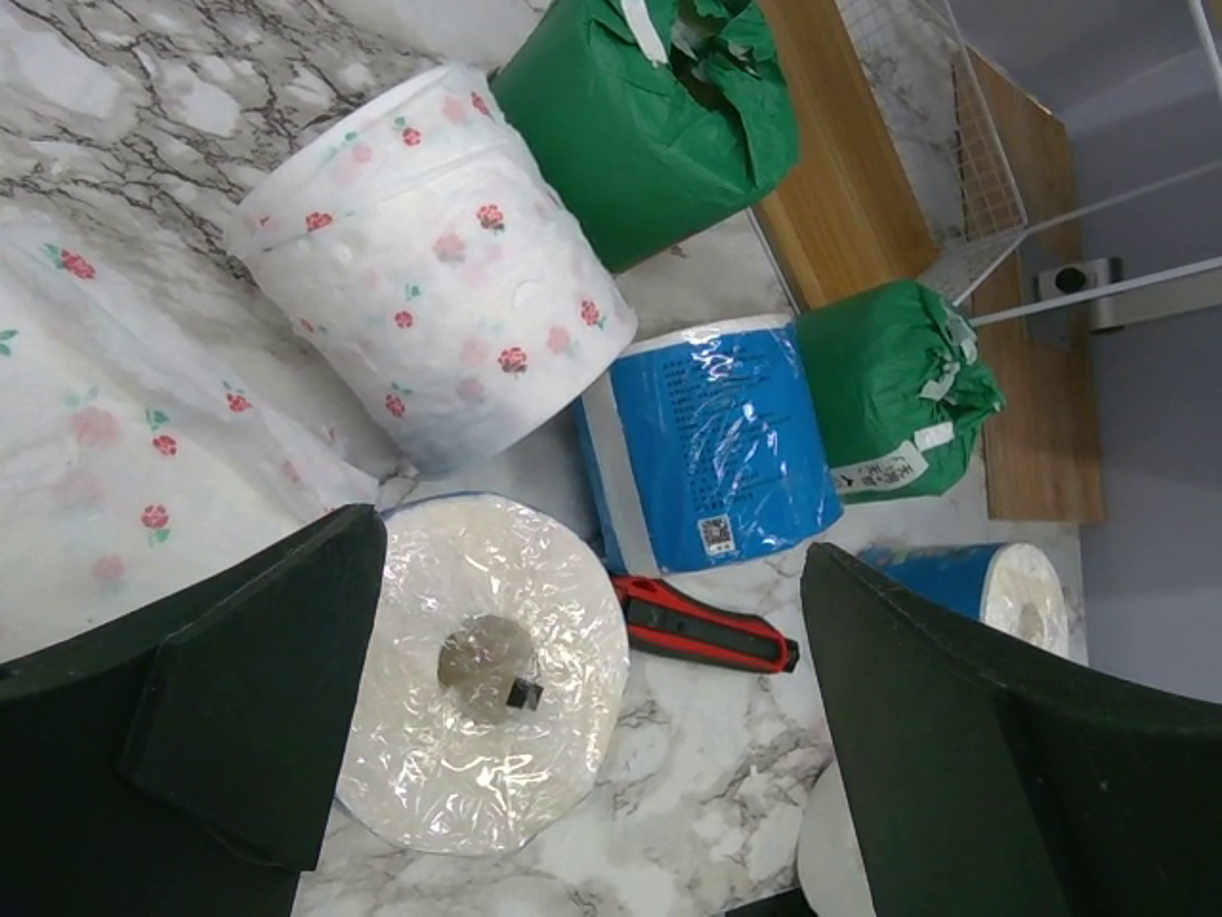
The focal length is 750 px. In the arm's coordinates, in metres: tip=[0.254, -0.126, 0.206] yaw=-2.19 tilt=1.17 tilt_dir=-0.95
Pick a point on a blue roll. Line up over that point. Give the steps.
Blue roll: pixel (701, 447)
Spot straight below the gripper: (407, 575)
Error right in the image ≈ 0.128 m
Error up in the image ≈ 0.055 m
Image right, in the arm's axes = (cos(yaw), sin(yaw)) = (cos(-2.19), sin(-2.19)) = (-0.580, -0.814)
Image up, in the arm's axes = (-sin(yaw), cos(yaw)) = (0.814, -0.580)
Move = error right × image right + error up × image up = 0.128 × (-0.580, -0.814) + 0.055 × (0.814, -0.580) = (-0.029, -0.136) m
Target = tip + move = (0.254, -0.126) + (-0.029, -0.136) = (0.225, -0.262) m
Distance to move = √((-0.029)² + (-0.136)²) = 0.139 m
Already lined up (within 0.02 m)? 0.139 ≥ 0.02, so no
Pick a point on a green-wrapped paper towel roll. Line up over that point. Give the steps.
Green-wrapped paper towel roll: pixel (905, 392)
Spot straight below the gripper: (407, 575)
Error right in the image ≈ 0.234 m
Error up in the image ≈ 0.091 m
Image right, in the arm's axes = (cos(yaw), sin(yaw)) = (cos(-2.19), sin(-2.19)) = (-0.580, -0.814)
Image up, in the arm's axes = (-sin(yaw), cos(yaw)) = (0.814, -0.580)
Move = error right × image right + error up × image up = 0.234 × (-0.580, -0.814) + 0.091 × (0.814, -0.580) = (-0.062, -0.243) m
Target = tip + move = (0.254, -0.126) + (-0.062, -0.243) = (0.192, -0.369) m
Distance to move = √((-0.062)² + (-0.243)²) = 0.251 m
Already lined up (within 0.02 m)? 0.251 ≥ 0.02, so no
